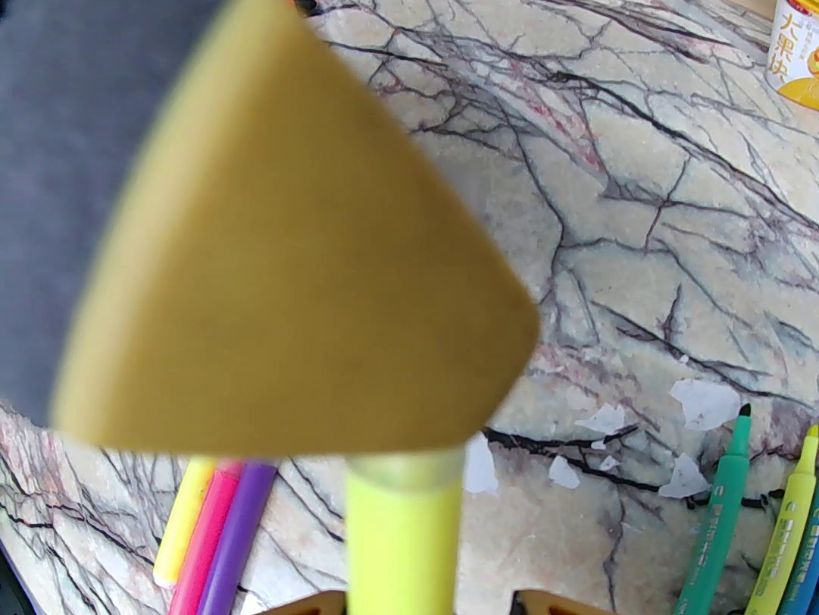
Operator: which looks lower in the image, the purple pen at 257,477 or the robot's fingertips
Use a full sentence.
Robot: In the image, the robot's fingertips appear lower than the purple pen at 257,477.
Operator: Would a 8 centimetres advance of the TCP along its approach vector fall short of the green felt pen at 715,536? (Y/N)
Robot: N.
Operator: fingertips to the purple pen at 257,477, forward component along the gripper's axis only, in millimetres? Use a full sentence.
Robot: To be level with the purple pen at 257,477, the gripper must still advance 100 millimetres.
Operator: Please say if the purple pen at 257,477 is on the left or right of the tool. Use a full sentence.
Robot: To center on the purple pen at 257,477, the arm must translate left.
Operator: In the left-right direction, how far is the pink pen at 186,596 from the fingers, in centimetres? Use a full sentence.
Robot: Measured sideways from the fingers, the position of the pink pen at 186,596 is 12 centimetres left.
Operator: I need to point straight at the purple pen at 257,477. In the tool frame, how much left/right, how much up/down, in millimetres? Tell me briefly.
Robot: Go 83 millimetres left and 76 millimetres down.
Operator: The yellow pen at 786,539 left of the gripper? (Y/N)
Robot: N.
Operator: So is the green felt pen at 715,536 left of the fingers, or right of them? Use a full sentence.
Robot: Relative to the end effector, the green felt pen at 715,536 falls on the right.
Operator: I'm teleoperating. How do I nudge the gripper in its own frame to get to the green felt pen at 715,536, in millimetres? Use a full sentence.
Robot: Move the gripper 113 millimetres right, 73 millimetres down and 54 millimetres forward.
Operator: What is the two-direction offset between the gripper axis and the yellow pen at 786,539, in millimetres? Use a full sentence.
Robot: It's 149 millimetres right and 73 millimetres down in the gripper's frame.
